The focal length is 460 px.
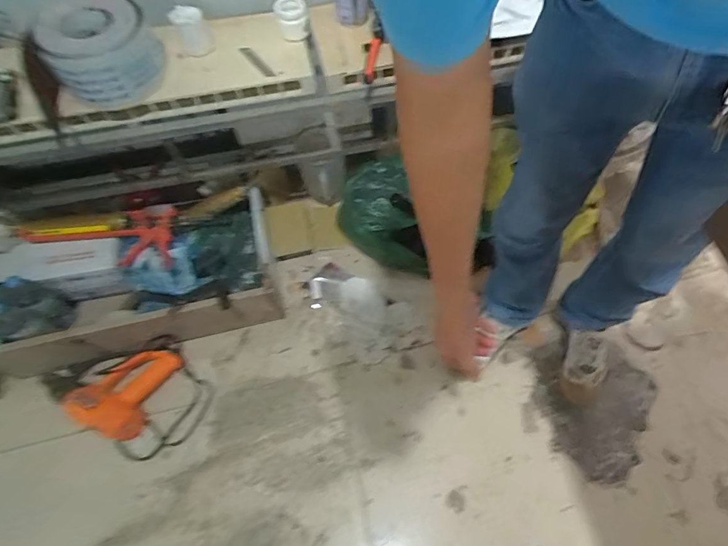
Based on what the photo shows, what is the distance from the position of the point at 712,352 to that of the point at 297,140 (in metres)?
1.18

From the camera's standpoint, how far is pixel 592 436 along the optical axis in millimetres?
983

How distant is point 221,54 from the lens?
0.89m

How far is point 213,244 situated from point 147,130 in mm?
362

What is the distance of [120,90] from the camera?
812 millimetres

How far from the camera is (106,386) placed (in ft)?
3.57

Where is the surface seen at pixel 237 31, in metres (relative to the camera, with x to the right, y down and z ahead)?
(-0.237, -0.457, 0.901)

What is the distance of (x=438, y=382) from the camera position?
3.543 ft

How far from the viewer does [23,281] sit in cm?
106.0

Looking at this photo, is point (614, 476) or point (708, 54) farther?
point (614, 476)

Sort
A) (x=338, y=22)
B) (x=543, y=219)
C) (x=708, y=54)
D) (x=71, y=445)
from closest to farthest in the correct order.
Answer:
(x=708, y=54), (x=543, y=219), (x=338, y=22), (x=71, y=445)

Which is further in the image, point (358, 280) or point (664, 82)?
point (358, 280)

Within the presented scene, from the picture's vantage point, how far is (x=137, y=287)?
44.36 inches

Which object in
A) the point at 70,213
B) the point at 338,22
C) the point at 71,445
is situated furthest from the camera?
the point at 70,213

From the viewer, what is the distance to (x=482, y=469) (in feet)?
3.22

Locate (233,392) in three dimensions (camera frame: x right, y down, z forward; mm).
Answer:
(-295, 275, 1093)

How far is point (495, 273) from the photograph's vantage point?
95.6 centimetres

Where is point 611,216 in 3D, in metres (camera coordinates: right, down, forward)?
(0.683, -0.156, 1.207)

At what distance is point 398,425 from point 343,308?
310mm

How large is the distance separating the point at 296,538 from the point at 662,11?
103.4cm

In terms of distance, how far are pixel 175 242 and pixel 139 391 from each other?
345mm

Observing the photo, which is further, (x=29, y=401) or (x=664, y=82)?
(x=29, y=401)

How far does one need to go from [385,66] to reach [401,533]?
0.91 m
